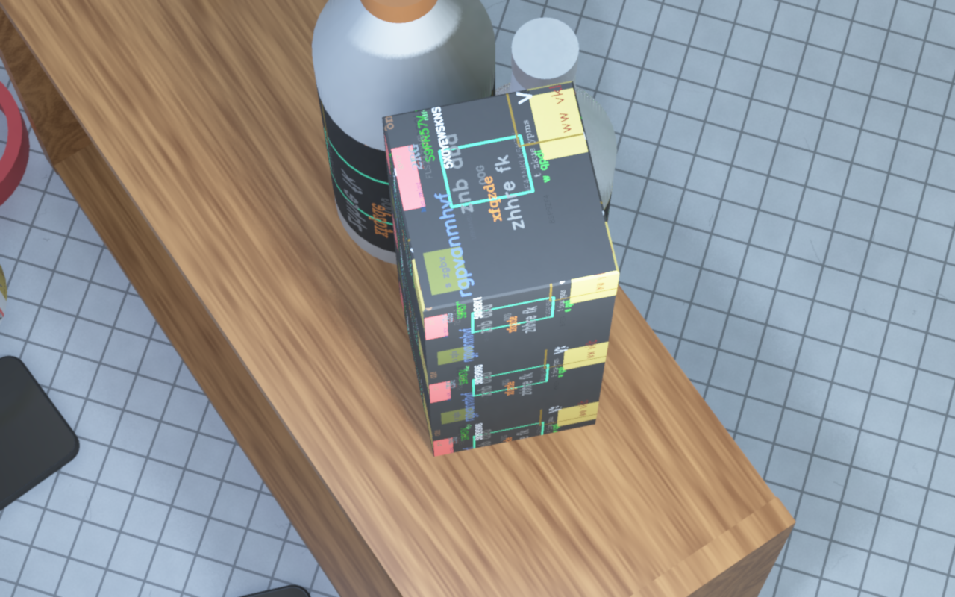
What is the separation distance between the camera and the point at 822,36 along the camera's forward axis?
140.0 centimetres

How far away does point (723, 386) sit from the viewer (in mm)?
1331

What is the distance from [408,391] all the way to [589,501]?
0.089 m

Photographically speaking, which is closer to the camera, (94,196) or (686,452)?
(686,452)

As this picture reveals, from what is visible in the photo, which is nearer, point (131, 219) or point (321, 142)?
point (321, 142)

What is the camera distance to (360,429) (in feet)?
3.288

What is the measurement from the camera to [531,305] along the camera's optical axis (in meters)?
0.838

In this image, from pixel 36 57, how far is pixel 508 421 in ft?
0.908

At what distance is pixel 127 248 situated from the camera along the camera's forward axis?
134.4 centimetres

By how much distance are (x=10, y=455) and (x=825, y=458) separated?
0.446 meters

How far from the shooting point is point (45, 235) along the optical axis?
1361mm

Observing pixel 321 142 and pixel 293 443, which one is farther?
pixel 293 443

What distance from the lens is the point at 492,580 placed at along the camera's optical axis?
3.218ft

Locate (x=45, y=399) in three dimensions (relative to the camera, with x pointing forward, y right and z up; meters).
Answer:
(1.321, -0.238, -0.056)

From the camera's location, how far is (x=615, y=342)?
1.014m

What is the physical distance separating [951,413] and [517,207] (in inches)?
22.07

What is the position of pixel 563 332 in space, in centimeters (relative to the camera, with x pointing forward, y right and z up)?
(87.5, 3.1, -1.2)

